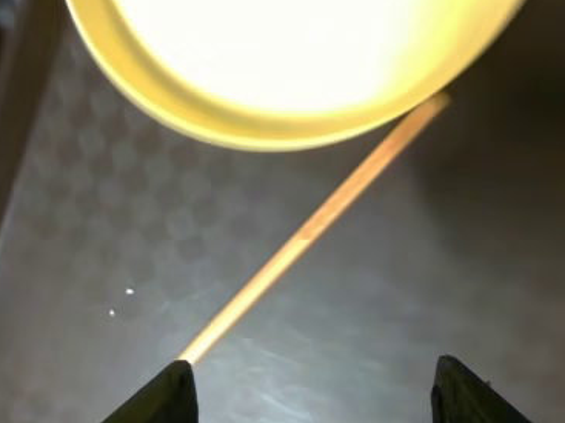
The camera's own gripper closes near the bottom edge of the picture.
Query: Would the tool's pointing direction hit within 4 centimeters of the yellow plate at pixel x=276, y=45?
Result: No.
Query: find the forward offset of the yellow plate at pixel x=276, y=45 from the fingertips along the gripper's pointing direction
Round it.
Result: About 14 centimeters.
